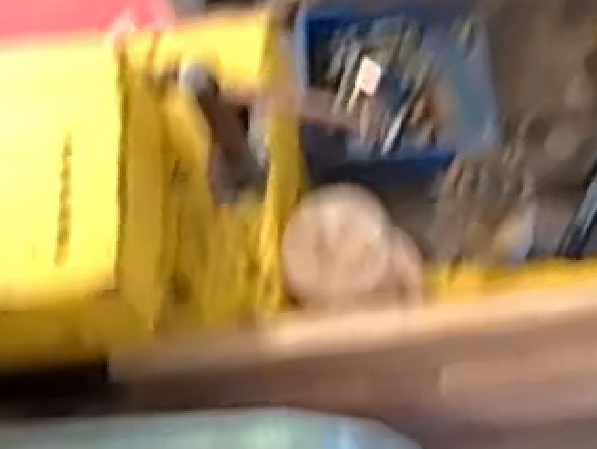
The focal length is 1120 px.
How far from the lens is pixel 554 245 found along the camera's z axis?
2.513ft

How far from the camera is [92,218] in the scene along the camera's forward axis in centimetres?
58.9

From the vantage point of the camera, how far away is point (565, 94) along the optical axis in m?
0.802

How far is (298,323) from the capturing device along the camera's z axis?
63.6 cm

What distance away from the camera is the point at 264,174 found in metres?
0.679

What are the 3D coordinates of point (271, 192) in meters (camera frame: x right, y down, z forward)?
(-0.015, -0.019, 0.682)

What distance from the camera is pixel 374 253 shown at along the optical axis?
65.9 cm

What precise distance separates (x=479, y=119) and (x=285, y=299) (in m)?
0.247

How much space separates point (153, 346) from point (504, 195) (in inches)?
9.21

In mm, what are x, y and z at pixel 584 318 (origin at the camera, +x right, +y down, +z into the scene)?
(166, 54, 638)

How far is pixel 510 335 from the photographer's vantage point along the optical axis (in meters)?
0.640

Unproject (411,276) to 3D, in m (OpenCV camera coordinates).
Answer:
(0.071, 0.032, 0.706)

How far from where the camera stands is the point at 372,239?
0.660 m

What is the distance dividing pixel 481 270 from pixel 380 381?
118 mm

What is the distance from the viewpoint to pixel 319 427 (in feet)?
1.978
